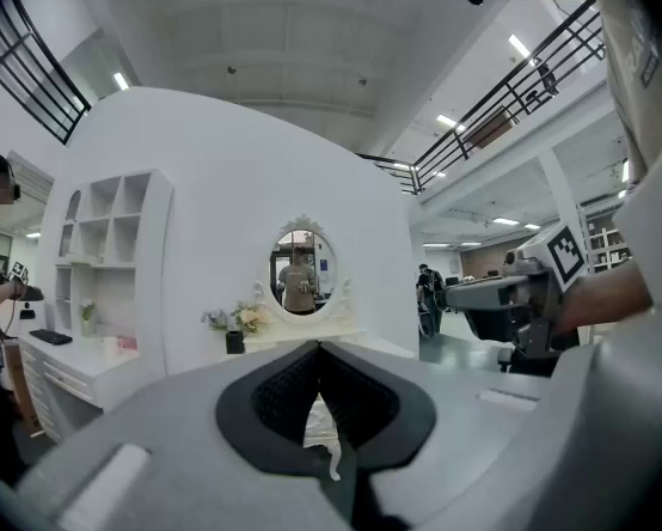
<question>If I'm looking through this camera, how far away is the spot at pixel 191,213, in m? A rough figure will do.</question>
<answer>roughly 1.10 m</answer>
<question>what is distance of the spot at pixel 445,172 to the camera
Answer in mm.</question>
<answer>roughly 3050 mm</answer>
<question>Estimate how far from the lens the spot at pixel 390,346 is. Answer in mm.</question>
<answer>roughly 1177 mm</answer>
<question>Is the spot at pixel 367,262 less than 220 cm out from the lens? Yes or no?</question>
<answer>yes</answer>
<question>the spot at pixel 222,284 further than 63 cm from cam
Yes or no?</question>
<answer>yes</answer>
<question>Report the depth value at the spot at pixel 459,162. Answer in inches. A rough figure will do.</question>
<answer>roughly 107 in</answer>
